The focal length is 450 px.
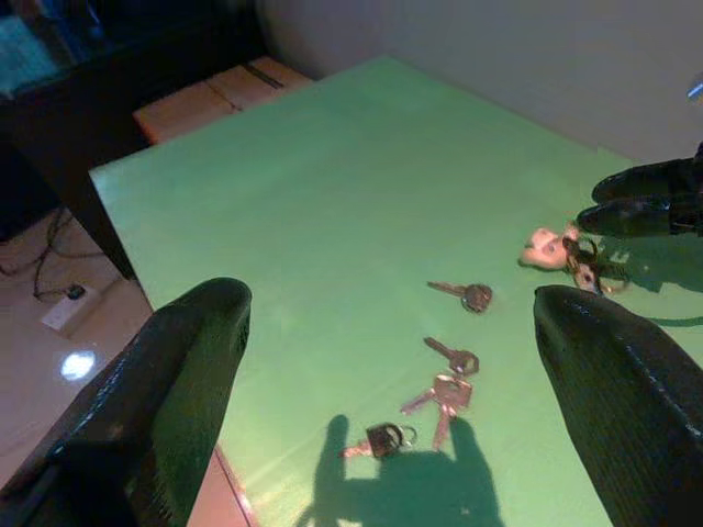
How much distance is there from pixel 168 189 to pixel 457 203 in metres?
0.316

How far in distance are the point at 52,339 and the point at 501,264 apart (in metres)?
1.053

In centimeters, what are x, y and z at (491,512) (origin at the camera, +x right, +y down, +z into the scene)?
(7.8, 14.3, 26.0)

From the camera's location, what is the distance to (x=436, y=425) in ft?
0.971

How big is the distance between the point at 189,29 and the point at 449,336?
822 millimetres

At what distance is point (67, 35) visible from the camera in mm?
874

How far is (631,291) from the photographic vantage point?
352mm

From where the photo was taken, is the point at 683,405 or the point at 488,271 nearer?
the point at 683,405

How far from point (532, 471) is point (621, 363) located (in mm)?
240

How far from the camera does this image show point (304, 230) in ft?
1.416

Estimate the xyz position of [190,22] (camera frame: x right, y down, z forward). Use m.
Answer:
(-0.326, -0.481, 0.850)

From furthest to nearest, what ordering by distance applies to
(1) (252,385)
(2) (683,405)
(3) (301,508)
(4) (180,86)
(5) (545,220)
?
(4) (180,86) > (5) (545,220) > (1) (252,385) > (3) (301,508) > (2) (683,405)

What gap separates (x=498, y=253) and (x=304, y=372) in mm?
196

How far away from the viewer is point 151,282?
15.76 inches

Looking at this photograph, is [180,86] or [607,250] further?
[180,86]

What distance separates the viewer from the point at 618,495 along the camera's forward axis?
0.072m

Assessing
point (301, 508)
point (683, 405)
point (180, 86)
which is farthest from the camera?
point (180, 86)

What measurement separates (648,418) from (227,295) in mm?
75

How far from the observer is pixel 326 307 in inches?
14.44

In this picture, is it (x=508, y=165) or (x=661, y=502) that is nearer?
(x=661, y=502)

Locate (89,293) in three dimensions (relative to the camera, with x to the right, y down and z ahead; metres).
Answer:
(-0.632, 0.057, 1.035)

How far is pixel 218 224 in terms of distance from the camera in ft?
1.469

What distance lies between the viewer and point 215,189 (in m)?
0.486
